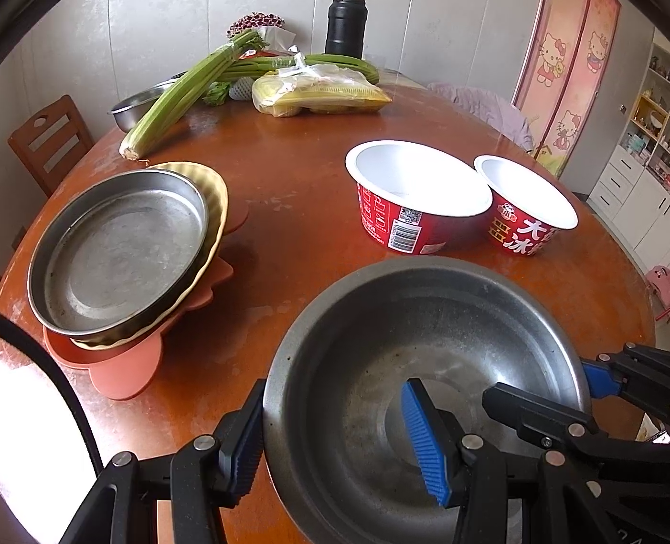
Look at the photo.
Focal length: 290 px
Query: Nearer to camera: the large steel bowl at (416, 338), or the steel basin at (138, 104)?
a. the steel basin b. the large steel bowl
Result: b
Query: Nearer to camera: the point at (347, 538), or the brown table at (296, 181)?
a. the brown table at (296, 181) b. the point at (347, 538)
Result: b
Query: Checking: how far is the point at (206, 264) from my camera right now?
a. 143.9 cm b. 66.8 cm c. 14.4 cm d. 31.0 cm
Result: c
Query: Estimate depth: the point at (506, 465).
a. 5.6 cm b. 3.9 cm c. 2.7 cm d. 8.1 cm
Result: a
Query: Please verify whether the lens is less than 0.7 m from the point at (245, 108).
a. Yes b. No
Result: a
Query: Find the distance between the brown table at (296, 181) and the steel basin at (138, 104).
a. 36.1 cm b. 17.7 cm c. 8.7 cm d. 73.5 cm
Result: a
